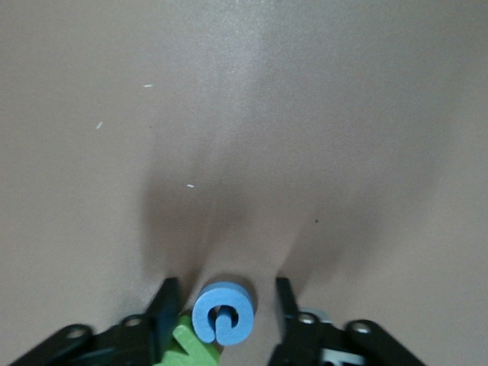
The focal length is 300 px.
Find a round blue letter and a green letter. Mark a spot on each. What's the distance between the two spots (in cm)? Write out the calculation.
Round blue letter: at (224, 313), depth ≈ 14.8 cm
Green letter: at (187, 347), depth ≈ 14.9 cm
Gap across the image ≈ 2.6 cm
Depth gap = 14.9 − 14.8 = 0.1 cm
Straight-line distance = √(gap across the image² + depth gap²) = √(2.6² + 0.1²) = 2.6 cm
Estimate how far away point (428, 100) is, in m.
0.141
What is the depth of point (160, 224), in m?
0.150
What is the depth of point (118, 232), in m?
0.151
